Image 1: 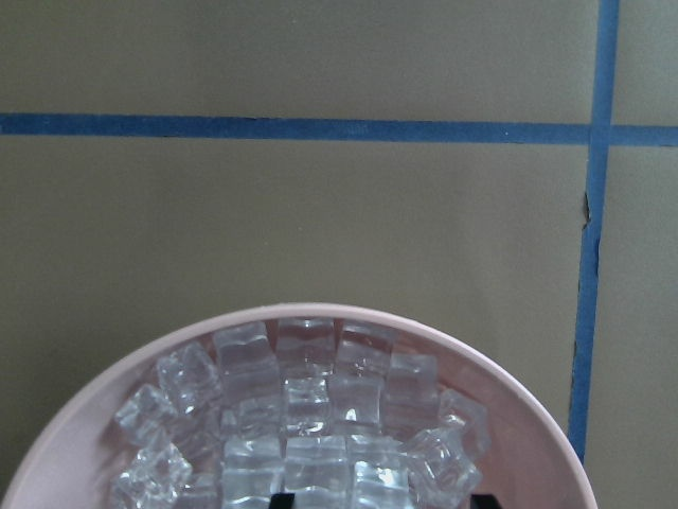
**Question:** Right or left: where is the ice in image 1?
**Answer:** left

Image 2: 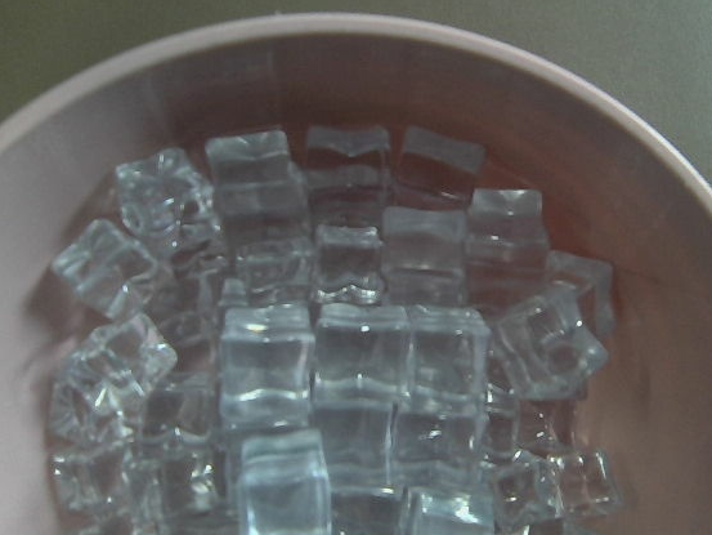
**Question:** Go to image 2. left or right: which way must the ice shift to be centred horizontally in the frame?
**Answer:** right

